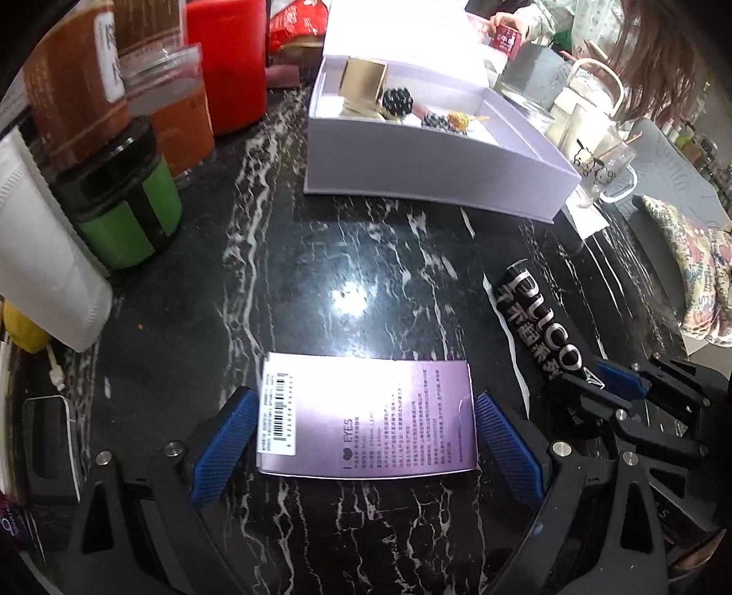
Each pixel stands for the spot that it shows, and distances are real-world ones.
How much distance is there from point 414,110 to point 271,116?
16.3 centimetres

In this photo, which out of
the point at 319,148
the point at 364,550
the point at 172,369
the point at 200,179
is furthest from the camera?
the point at 200,179

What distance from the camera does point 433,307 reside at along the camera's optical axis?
5.91 inches

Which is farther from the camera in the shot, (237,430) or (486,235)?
(486,235)

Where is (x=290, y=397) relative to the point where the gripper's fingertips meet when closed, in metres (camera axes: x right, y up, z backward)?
(-0.029, 0.000, 0.025)

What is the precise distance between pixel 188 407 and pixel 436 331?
130 millimetres

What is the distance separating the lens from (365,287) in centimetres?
15.0

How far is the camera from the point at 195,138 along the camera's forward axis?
15.0cm

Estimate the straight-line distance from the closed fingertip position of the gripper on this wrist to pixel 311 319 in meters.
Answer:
0.040

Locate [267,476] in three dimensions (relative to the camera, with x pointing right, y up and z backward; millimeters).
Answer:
(-41, -71, -100)

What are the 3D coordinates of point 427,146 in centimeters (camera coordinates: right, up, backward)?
(4.0, 10.2, -15.1)

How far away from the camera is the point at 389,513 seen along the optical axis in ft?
0.324

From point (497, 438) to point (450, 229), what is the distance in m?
0.139

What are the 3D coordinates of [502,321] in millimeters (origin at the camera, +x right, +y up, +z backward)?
(82, -7, -153)

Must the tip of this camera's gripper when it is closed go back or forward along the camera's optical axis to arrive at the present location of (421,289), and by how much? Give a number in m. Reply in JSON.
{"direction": "forward", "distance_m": 0.024}

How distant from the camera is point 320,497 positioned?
0.099 metres

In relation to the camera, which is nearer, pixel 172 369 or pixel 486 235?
pixel 172 369

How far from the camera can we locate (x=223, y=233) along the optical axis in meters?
0.156

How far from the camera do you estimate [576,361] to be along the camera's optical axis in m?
0.122

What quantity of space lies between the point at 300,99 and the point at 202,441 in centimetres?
36.4

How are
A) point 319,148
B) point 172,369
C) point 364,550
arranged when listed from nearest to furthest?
point 364,550 < point 172,369 < point 319,148

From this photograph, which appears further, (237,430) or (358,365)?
(358,365)

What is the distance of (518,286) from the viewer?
141mm

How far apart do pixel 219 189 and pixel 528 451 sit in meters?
0.233

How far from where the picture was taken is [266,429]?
9.8 cm

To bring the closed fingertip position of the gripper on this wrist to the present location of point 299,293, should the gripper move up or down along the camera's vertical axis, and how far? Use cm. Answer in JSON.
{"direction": "up", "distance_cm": 4.3}

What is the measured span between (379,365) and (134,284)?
15.4 cm
